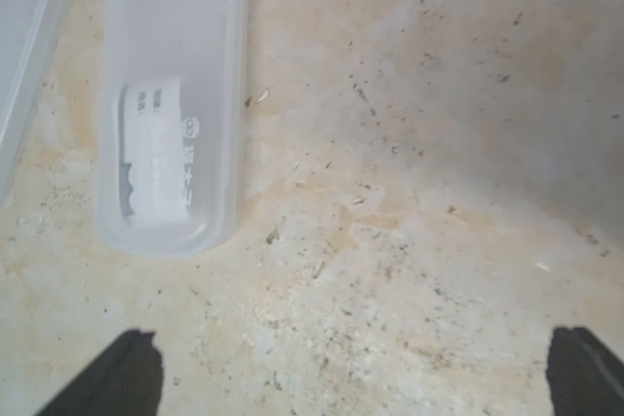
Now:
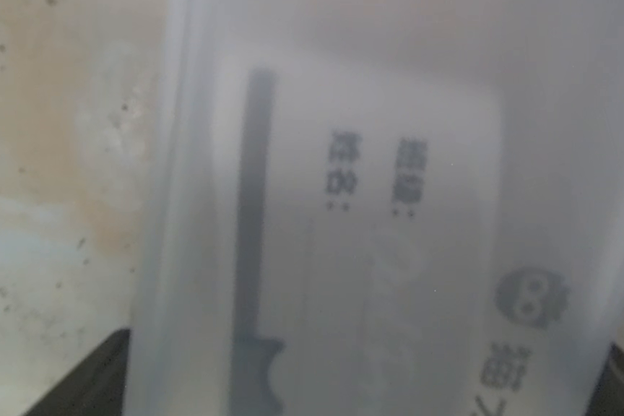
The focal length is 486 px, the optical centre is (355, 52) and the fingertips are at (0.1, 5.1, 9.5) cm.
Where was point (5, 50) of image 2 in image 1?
[75, 99]
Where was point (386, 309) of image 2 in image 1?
[156, 144]
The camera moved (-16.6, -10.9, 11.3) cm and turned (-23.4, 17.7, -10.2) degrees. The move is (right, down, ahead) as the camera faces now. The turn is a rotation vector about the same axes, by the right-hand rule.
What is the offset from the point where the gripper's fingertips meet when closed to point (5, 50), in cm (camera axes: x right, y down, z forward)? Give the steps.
Match in image 1: (75, 99)
Lens distortion: small
Corrected for the turn = (75, 99) rotated by (23.4, -17.7, 10.2) degrees = (-201, -212)
Shift in y = -212 - 50 = -262 px
Pixels from centre = -212 - 52 = -264 px
Depth = (focal length * move down - pixels from centre * move ahead) / shift = (486 * (-10.9) - (-264) * 11.3) / (-262) = (-5297.4 - (-2983.2)) / (-262) = -2314.2 / (-262) = 8.8 cm
Right of the camera = (x - centre x) * depth / focal length = (5 - 355) * 8.8 / 486 = -6.3 cm
Down from the camera = (y - centre y) * depth / focal length = (50 - 52) * 8.8 / 486 = 0.0 cm
Offset = (right, down, depth) - fingertips = (-6.3, 0.0, 8.8) - (0.1, 5.1, 9.5) = (-6.4, -5.1, -0.7) cm
Would the fingertips close on that exact spot? no
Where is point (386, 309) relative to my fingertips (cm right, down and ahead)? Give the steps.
Match in image 1: (156, 144)
Lens distortion: small
Corrected for the turn = (156, 144) rotated by (23.4, -17.7, 10.2) degrees = (-59, -122)
Shift in x = -59 - 386 = -445 px
Pixels from centre = -59 - 355 = -414 px
Depth = (focal length * move right - pixels from centre * move ahead) / shift = (486 * (-16.6) - (-414) * 11.3) / (-445) = (-8067.6 - (-4678.2)) / (-445) = -3389.4 / (-445) = 7.6 cm
Right of the camera ≈ 0.5 cm
Down from the camera ≈ 3.7 cm
Offset = (right, down, depth) - fingertips = (0.5, 3.7, 7.6) - (0.1, 5.1, 9.5) = (0.4, -1.4, -1.9) cm
Would the fingertips close on that exact spot? no
